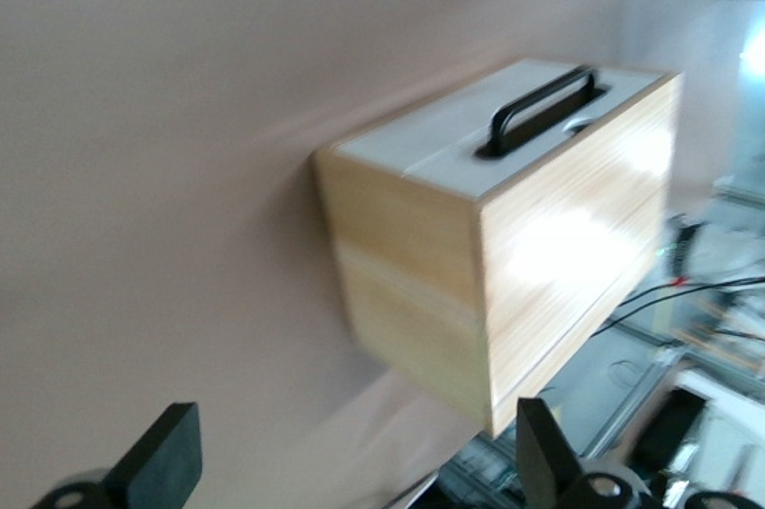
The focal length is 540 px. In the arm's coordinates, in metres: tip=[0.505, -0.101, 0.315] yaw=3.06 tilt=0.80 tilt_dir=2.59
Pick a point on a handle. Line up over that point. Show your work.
Handle: pixel (505, 140)
Going straight down, the gripper lands at: (74, 166)
Gap right in the picture ≈ 0.307 m
Gap up in the picture ≈ -0.016 m, ignoring height (the point only appears above the landing spot because of the viewpoint)
Picture right, in the arm's axes = (cos(yaw), sin(yaw)) = (cos(3.06), sin(3.06)) = (-0.997, 0.082)
Picture up, in the arm's axes = (-sin(yaw), cos(yaw)) = (-0.082, -0.997)
Move = gap right × picture right + gap up × picture up = 0.307 × (-0.997, 0.082) + (-0.016) × (-0.082, -0.997) = (-0.305, 0.041) m
Goal = tip + move = (0.505, -0.101) + (-0.305, 0.041) = (0.200, -0.060) m
Length of the move = √((-0.305)² + 0.041²) = 0.308 m
Lined up before moving (within 0.02 m)? 0.308 ≥ 0.02, so no
